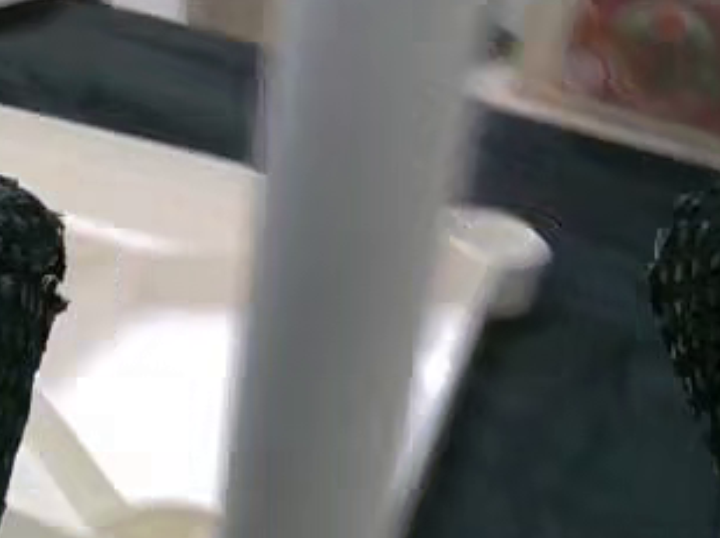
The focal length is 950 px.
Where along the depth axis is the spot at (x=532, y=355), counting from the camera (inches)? 17.8 in
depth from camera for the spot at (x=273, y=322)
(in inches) 6.1 in
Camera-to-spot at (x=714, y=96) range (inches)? 28.5 in
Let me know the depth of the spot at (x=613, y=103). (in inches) 30.2 in
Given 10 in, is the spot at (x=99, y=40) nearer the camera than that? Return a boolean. false
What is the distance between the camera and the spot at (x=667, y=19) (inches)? 28.6 in
